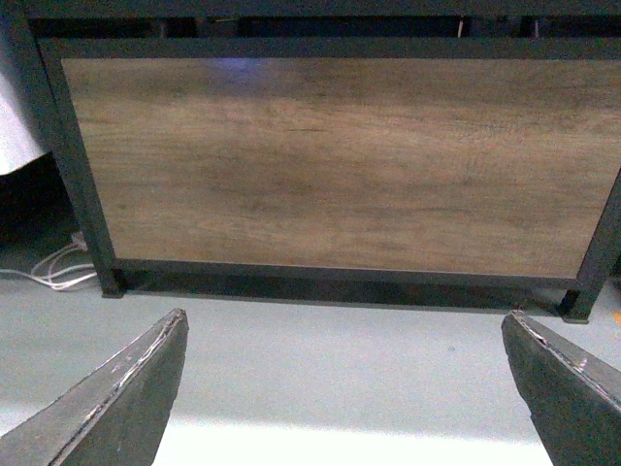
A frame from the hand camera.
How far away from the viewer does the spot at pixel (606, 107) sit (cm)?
59.5
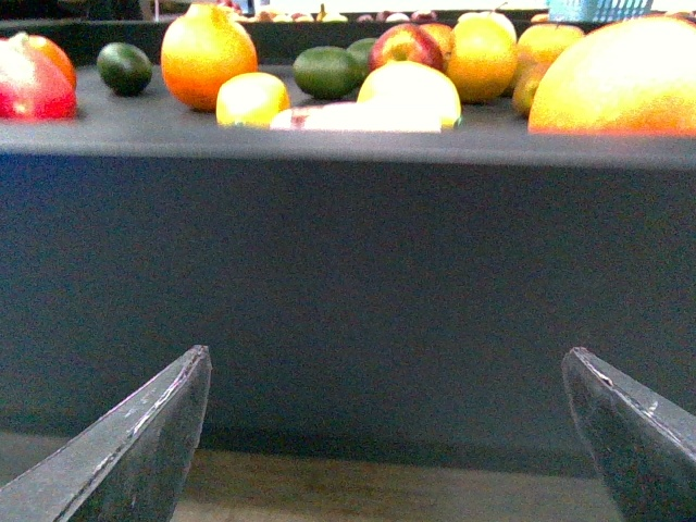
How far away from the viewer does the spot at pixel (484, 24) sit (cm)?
44.6
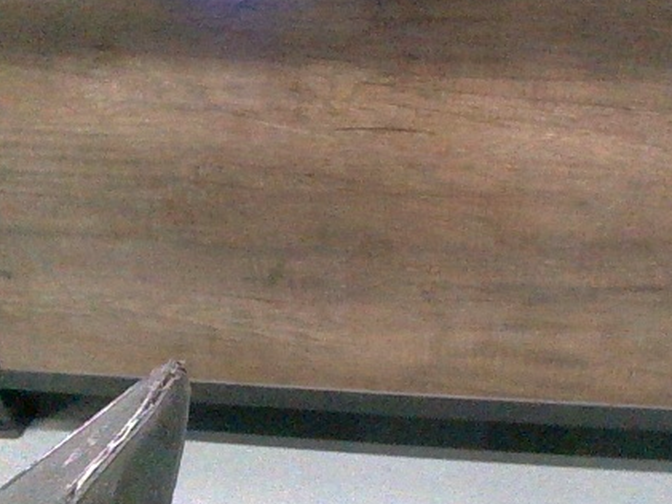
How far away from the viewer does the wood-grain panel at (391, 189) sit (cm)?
50.6
